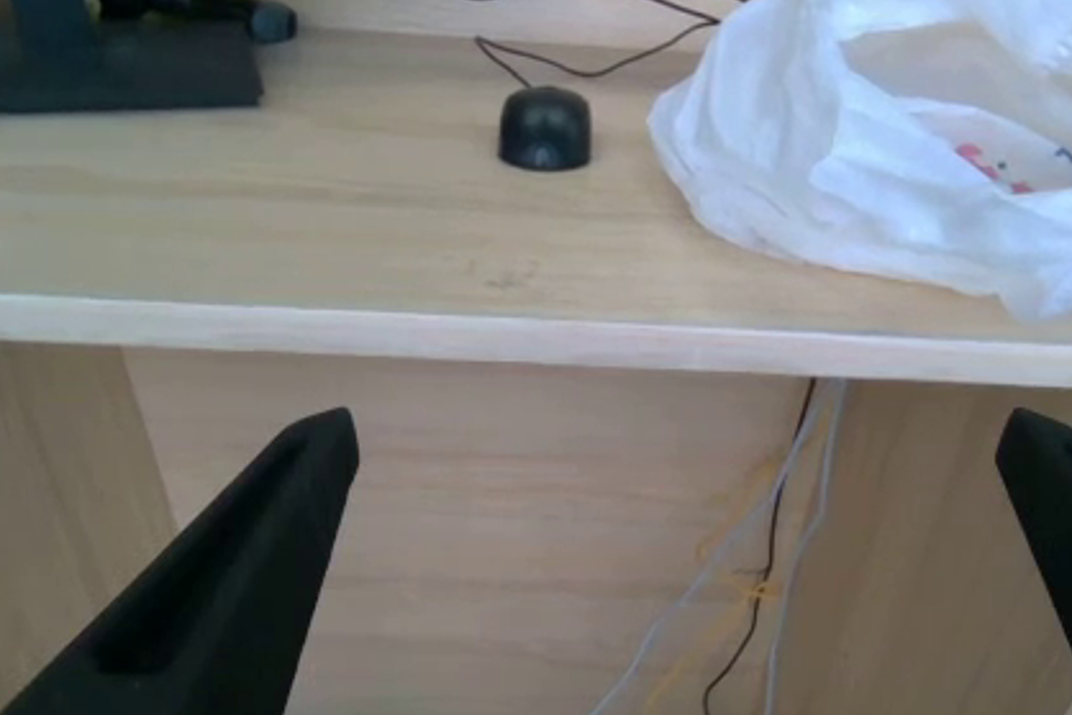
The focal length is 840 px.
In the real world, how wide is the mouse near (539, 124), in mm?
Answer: 47mm
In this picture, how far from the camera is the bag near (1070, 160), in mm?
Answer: 445mm
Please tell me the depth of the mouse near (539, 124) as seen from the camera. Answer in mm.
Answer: 428mm
